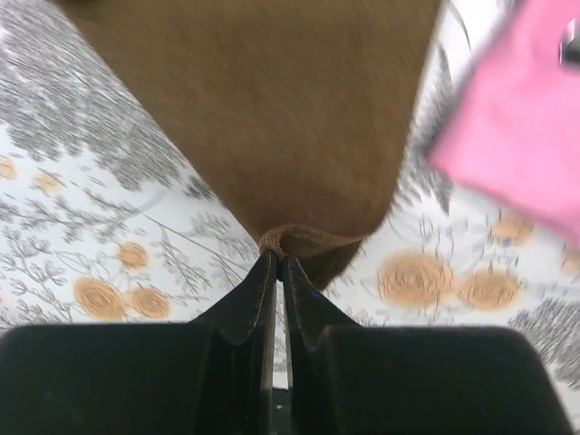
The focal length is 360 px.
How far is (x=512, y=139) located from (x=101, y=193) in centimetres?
21.6

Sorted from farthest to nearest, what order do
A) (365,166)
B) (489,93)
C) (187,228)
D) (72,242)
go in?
(72,242), (187,228), (365,166), (489,93)

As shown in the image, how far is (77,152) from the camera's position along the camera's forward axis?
0.20 metres

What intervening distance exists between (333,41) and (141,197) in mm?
135

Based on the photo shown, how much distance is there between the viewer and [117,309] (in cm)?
25.8

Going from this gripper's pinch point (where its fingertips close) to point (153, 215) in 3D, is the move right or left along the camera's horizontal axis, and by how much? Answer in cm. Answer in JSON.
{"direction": "left", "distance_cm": 7.6}

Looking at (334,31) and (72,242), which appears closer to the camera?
(334,31)

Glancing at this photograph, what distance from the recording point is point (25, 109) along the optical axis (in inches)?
7.71

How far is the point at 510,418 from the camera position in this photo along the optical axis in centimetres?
2.8

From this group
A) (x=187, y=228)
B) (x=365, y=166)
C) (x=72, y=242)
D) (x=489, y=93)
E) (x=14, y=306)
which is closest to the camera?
(x=489, y=93)

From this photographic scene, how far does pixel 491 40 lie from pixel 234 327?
0.15 meters

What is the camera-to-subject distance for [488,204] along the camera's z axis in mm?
173

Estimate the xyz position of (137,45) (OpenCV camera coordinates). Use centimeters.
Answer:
(-6.9, -8.3, 16.7)

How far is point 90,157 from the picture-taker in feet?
0.66

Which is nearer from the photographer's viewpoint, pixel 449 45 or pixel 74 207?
pixel 449 45

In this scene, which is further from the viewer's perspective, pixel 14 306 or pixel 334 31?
pixel 14 306

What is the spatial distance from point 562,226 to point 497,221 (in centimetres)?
2.8

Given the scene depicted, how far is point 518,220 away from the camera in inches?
6.85

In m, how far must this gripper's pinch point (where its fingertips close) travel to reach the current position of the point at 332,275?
0.07

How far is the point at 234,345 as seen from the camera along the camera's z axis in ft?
0.17

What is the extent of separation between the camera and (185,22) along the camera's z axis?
0.16 m

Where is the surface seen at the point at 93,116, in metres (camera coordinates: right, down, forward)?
(-0.102, -0.056, 0.190)

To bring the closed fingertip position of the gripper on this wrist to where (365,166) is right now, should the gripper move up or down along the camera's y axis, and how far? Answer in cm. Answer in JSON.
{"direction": "up", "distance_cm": 4.5}

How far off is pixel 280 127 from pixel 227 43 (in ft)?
0.14

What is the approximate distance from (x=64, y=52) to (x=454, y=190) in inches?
8.12

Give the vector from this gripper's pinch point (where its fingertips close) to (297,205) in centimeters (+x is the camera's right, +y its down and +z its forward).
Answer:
(0.9, -2.6, 3.9)

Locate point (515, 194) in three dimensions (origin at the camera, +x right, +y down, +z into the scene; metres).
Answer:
(0.098, -0.011, 0.148)
